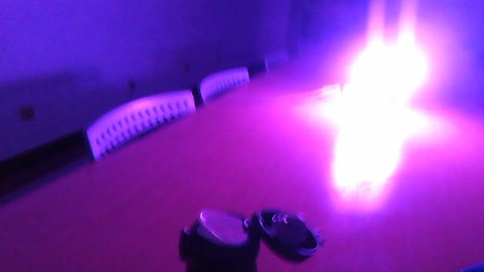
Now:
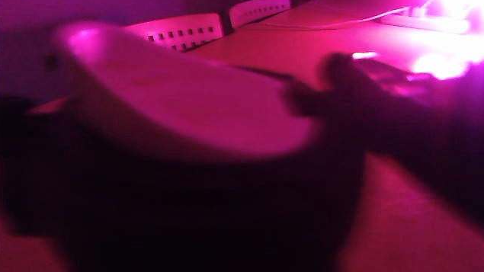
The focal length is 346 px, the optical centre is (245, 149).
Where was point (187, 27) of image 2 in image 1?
[167, 103]
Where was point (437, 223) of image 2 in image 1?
[337, 258]
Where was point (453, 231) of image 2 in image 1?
[345, 263]
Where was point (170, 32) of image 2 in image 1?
[156, 106]
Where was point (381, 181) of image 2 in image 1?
hidden
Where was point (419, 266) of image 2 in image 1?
out of view
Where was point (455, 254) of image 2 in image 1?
out of view
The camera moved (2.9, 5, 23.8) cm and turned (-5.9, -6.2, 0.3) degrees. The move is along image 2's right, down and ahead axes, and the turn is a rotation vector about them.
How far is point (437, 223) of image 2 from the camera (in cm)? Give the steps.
Match in image 1: (337, 258)
Lens distortion: small
Without the rotation = (337, 258) rotated by (5.9, 6.2, -0.3) degrees = (376, 222)
Disparity in x = 376 - 437 = -61 px
Pixels from centre = 376 - 245 = 131 px
Depth = (focal length × move right - pixels from centre × move ahead) / disparity = (346 × 2.9 - 131 × 23.8) / (-61) = (1003.4 - 3117.8) / (-61) = -2114.4 / (-61) = 34.7 cm
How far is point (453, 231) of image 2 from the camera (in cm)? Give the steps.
Match in image 1: (345, 263)
Lens distortion: small
Without the rotation = (345, 263) rotated by (5.9, 6.2, -0.3) degrees = (384, 228)
Disparity in x = 384 - 453 = -69 px
Pixels from centre = 384 - 245 = 139 px
Depth = (focal length × move right - pixels from centre × move ahead) / disparity = (346 × 2.9 - 139 × 23.8) / (-69) = (1003.4 - 3308.2) / (-69) = -2304.8 / (-69) = 33.4 cm
